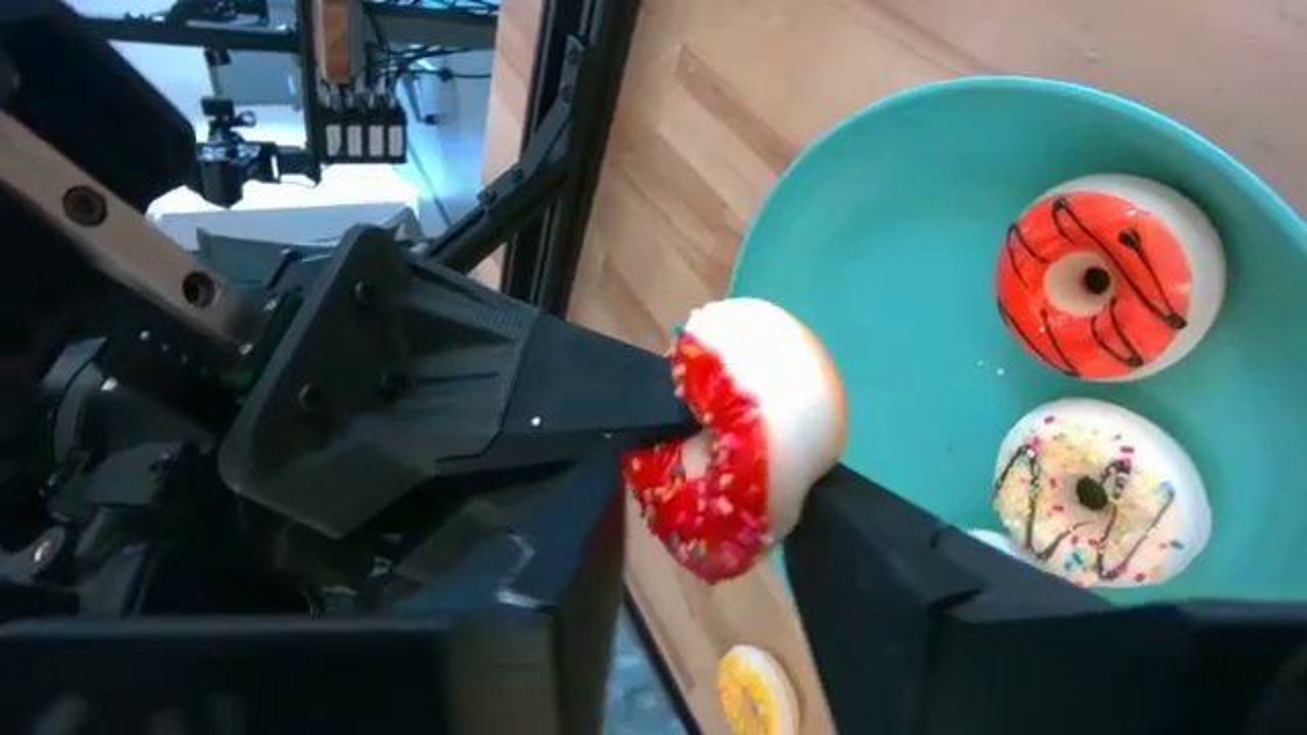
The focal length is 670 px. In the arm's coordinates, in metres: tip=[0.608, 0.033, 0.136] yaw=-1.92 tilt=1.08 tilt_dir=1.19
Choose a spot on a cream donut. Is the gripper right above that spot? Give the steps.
Cream donut: at (1099, 497)
Going straight down, the gripper lands at: (1095, 377)
Error right in the picture ~ 0.008 m
Error up in the picture ~ -0.028 m
Picture right, in the arm's axes = (cos(yaw), sin(yaw)) = (cos(-1.92), sin(-1.92)) = (-0.342, -0.940)
Picture up, in the arm's axes = (-sin(yaw), cos(yaw)) = (0.940, -0.342)
Move = error right * picture right + error up * picture up = 0.008 * (-0.342, -0.940) + (-0.028) * (0.940, -0.342) = (-0.029, 0.002) m
Goal = tip + move = (0.608, 0.033) + (-0.029, 0.002) = (0.579, 0.035) m
Length of the move = sqrt((-0.029)**2 + 0.002**2) = 0.029 m
Lined up (within 0.02 m)? 0.029 >= 0.02, so no
